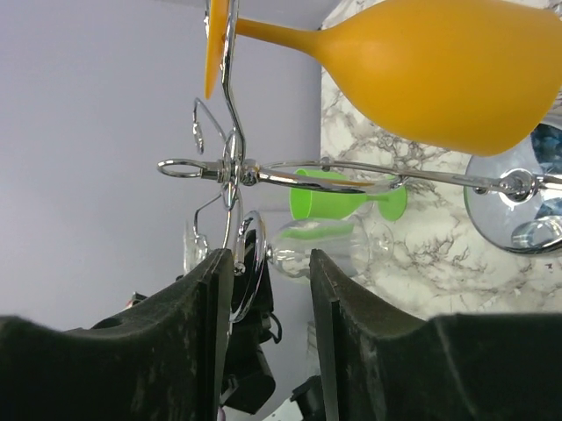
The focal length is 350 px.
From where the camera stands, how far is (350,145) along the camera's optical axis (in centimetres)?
69.0

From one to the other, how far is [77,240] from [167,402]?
0.731 meters

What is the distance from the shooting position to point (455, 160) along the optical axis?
0.449m

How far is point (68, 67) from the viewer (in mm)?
678

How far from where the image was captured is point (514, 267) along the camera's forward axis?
1.226 ft

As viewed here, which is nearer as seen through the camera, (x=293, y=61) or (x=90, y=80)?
(x=90, y=80)

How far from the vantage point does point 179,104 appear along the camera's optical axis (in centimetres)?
75.4

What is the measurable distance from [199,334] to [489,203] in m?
0.383

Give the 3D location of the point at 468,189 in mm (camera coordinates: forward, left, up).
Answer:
(401, -217, 27)

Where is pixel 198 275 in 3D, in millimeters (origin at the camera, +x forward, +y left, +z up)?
(108, 27, -20)

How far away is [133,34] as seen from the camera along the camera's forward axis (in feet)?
2.364

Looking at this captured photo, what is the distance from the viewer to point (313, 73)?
2.840 ft

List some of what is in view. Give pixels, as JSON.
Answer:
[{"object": "orange glass", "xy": [430, 71]}, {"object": "green glass", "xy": [347, 200]}]

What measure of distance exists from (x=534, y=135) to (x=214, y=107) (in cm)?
62.4

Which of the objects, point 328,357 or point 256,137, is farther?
point 256,137

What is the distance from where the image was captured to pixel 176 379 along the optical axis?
0.233ft

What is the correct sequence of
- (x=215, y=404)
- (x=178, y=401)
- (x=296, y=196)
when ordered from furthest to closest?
(x=296, y=196), (x=215, y=404), (x=178, y=401)

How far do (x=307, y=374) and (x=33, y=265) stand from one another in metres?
0.662
